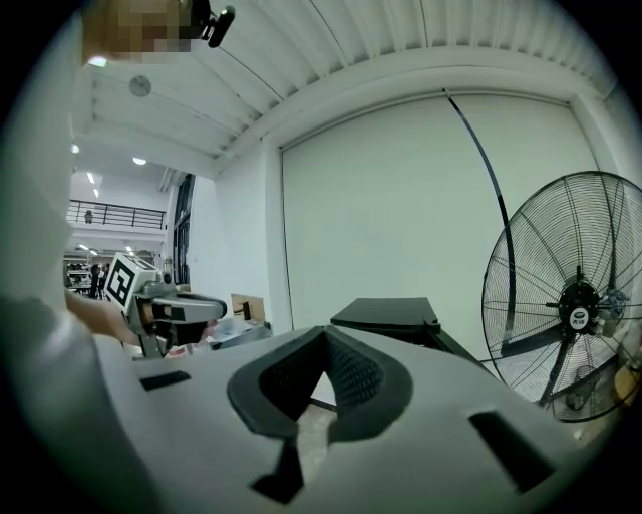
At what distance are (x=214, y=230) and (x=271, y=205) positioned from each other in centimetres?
112.5

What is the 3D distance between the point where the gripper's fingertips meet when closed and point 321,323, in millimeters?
1282

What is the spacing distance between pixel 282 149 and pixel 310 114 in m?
0.523

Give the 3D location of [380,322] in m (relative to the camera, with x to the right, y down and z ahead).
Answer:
(0.204, 0.241, 0.481)

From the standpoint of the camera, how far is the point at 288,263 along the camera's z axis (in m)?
1.448

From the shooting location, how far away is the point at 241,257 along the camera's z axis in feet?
4.876

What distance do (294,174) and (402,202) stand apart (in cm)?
108.1

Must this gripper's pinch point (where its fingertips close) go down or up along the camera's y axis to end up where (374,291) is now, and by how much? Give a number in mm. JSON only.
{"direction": "down", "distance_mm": 226}

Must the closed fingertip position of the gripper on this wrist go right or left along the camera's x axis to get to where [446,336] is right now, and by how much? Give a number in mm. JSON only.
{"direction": "right", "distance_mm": 337}

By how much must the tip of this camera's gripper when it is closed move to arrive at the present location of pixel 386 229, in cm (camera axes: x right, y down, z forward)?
(46.9, -22.6, 91.8)

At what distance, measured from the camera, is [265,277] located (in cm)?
128.9

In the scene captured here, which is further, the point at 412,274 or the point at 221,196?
the point at 221,196

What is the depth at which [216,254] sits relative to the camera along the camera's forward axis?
1798mm

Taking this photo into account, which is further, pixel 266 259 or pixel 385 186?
pixel 266 259

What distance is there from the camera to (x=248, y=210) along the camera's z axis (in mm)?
1459

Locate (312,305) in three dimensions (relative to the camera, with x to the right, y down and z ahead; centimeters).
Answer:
(-8.5, 46.5, 130.7)

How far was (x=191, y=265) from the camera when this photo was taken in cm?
234.1

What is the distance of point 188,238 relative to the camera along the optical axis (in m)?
3.353

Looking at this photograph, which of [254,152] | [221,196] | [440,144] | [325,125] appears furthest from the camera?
[221,196]

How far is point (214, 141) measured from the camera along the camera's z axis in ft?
4.895

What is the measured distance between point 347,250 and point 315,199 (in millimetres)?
552

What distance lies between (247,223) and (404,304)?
4.988 ft

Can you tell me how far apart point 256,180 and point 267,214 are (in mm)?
439

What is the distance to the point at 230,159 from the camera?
169.0 centimetres

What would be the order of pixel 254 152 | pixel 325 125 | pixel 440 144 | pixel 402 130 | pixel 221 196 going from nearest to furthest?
1. pixel 440 144
2. pixel 402 130
3. pixel 325 125
4. pixel 254 152
5. pixel 221 196

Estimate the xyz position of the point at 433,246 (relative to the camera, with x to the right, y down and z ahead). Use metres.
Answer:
(0.739, -0.047, 0.868)

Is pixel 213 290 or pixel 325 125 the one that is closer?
pixel 325 125
